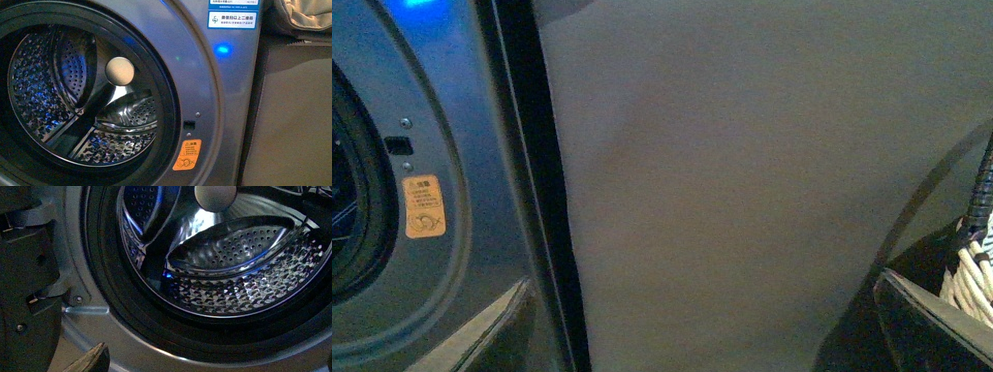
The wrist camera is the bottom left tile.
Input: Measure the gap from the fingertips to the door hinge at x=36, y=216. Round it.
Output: 25 cm.
